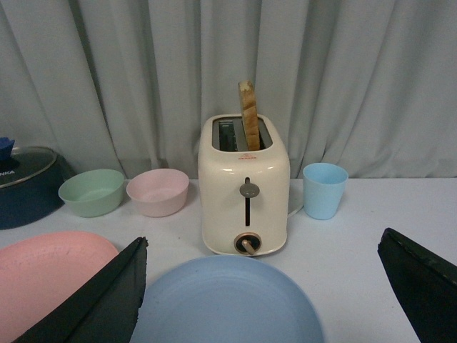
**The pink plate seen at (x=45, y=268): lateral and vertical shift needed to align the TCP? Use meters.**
Move 0.280m to the left and 0.258m down to align with the pink plate seen at (x=45, y=268).

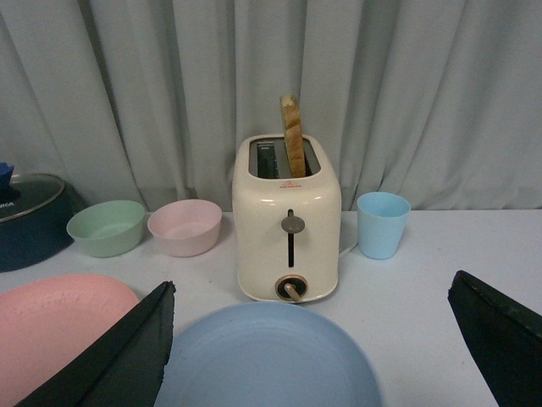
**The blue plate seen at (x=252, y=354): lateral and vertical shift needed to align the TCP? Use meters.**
Move 0.029m to the left and 0.252m down to align with the blue plate seen at (x=252, y=354).

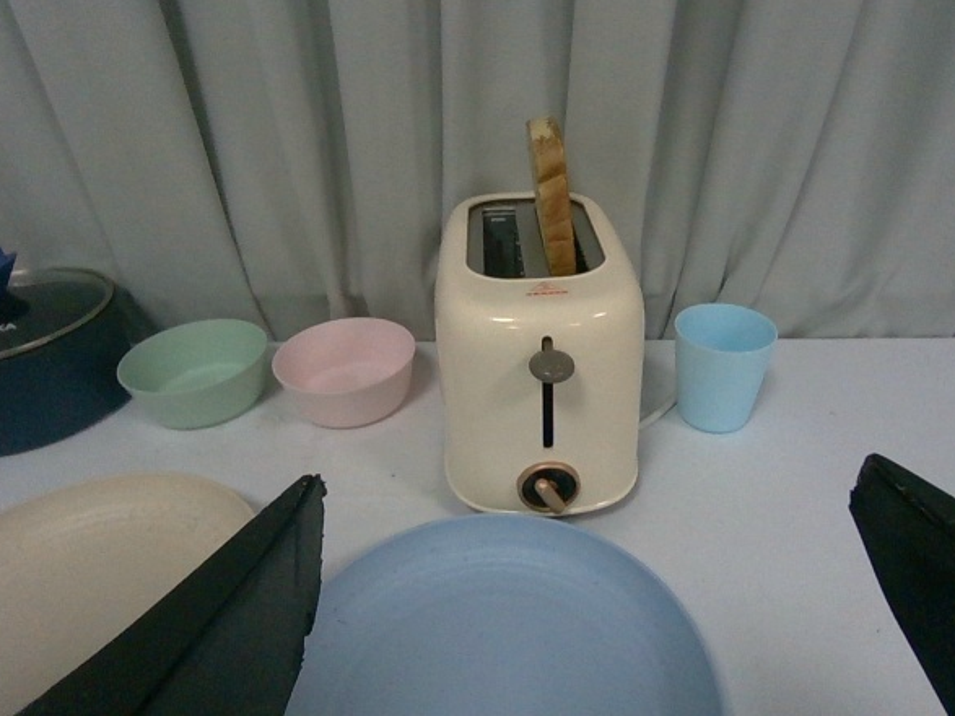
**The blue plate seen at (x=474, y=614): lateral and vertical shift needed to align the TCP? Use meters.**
Move 0.029m to the left and 0.252m down to align with the blue plate seen at (x=474, y=614).

